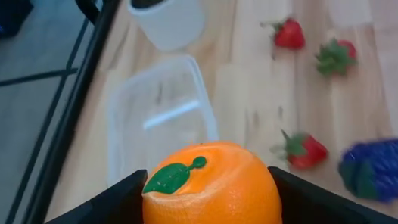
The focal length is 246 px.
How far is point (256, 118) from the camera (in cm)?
27.5
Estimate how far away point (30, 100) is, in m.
2.009
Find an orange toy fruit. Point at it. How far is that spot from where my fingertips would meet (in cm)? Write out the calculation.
Where the fingertips would meet: pixel (205, 179), depth: about 11.0 cm
Orange toy fruit: pixel (212, 202), depth: about 7.4 cm
Forward = object depth - fingertip depth = 7.4 - 11.0 = -3.6 cm
Right of the fingertips: about -0.1 cm
Down from the fingertips: about 0.1 cm
Total distance = sqrt(forward^2 + right^2 + down^2) = sqrt((-3.6)^2 + (-0.1)^2 + 0.1^2) = 3.6 cm
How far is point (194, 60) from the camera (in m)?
0.348
